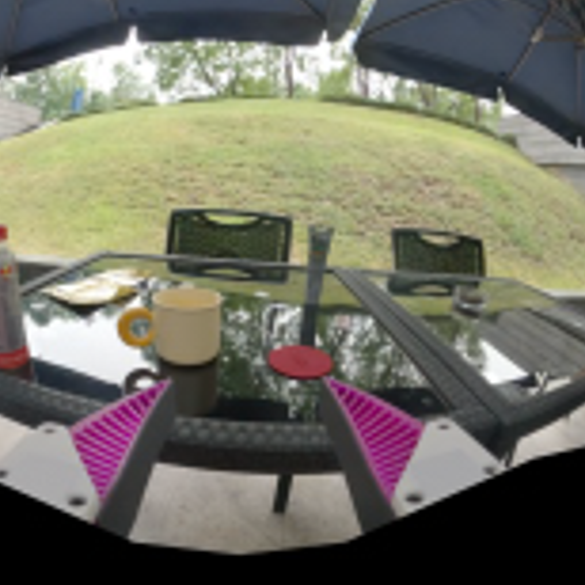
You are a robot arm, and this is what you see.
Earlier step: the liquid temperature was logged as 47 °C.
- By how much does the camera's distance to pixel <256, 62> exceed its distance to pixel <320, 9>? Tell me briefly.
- Just about 3.00 m.
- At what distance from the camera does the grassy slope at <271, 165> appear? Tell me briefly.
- 3.98 m, roughly.
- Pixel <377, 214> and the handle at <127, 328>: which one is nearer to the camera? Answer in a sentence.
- The handle at <127, 328> is closer.
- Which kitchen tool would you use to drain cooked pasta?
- A colander
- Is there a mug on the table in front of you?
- Yes, there is a mug on the table.
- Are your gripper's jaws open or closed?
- Open
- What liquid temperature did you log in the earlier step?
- The logged liquid temperature was 47 °C.
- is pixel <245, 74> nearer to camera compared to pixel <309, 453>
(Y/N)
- N
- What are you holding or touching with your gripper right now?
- Nothing
